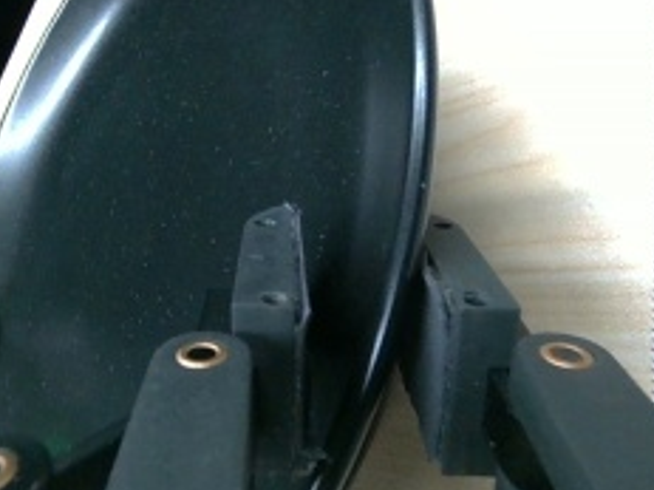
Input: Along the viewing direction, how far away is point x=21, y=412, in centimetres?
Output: 19.4 centimetres, roughly.
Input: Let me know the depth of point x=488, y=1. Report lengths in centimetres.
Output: Estimated at 17.2 centimetres.
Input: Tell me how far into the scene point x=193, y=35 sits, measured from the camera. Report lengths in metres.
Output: Somewhere near 0.195 metres.
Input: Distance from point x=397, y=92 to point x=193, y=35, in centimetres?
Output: That's roughly 12.0 centimetres.
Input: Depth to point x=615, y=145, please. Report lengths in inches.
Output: Its depth is about 5.3 inches.
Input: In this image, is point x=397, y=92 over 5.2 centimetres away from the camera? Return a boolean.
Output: True
